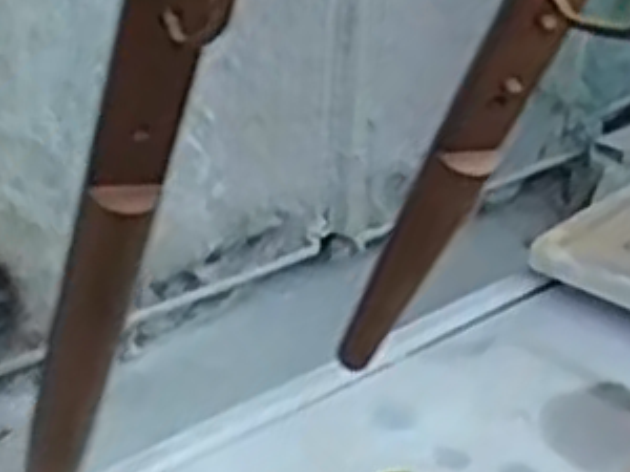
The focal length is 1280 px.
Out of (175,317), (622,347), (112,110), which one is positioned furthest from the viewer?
(175,317)

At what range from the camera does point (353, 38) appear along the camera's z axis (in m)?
2.687

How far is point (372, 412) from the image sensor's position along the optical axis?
212.7cm

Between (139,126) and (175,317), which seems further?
(175,317)

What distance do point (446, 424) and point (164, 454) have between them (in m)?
0.453

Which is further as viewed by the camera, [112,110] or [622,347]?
[622,347]

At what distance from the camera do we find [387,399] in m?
2.155

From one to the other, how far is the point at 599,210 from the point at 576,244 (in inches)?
5.41

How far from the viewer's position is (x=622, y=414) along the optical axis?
2.109 m

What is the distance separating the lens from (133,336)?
8.794 ft

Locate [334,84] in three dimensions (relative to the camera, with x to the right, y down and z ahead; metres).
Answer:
(0.042, -0.320, 2.716)

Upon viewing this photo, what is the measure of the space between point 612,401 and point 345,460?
1.537 feet

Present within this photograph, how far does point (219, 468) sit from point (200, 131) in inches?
29.06

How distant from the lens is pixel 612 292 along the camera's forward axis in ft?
7.695

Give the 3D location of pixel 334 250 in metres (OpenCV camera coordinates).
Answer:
(0.045, 0.033, 2.921)

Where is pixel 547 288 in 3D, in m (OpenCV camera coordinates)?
(0.422, 0.095, 2.348)

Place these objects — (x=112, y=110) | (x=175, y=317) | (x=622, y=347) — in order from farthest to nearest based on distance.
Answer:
(x=175, y=317), (x=622, y=347), (x=112, y=110)

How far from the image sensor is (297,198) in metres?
2.731

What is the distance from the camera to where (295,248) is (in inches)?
112.08

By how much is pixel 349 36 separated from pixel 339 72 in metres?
0.079

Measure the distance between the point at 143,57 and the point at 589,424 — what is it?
167.5 centimetres

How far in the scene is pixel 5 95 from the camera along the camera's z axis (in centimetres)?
219.7
